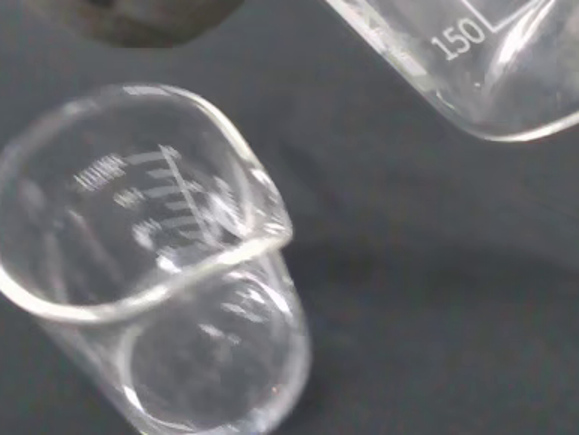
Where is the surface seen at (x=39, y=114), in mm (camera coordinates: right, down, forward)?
(-105, -43, 389)

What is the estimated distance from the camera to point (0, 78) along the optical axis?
1.328ft

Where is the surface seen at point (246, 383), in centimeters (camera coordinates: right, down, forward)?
(-1.4, 5.4, 30.4)

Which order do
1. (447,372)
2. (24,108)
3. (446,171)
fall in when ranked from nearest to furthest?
(447,372), (446,171), (24,108)

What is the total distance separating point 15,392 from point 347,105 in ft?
0.524

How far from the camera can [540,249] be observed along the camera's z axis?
308 millimetres

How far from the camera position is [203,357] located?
31.1 centimetres

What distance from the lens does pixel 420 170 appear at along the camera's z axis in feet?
1.101

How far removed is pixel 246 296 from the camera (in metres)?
0.320

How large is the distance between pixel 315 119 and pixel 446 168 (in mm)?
57

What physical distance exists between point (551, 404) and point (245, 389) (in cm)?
9.6

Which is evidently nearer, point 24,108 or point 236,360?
point 236,360

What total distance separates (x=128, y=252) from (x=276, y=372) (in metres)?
0.077

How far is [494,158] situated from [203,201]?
0.109m

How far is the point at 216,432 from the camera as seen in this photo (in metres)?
0.297

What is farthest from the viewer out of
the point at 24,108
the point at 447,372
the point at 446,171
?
the point at 24,108

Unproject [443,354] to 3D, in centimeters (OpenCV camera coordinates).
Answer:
(4.9, 4.4, 29.6)

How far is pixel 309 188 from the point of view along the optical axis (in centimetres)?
34.1

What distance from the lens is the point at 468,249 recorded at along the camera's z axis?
1.029 ft

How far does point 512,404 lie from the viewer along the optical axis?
11.13 inches

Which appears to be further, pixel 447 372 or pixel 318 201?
pixel 318 201

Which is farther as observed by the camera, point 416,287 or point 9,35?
point 9,35
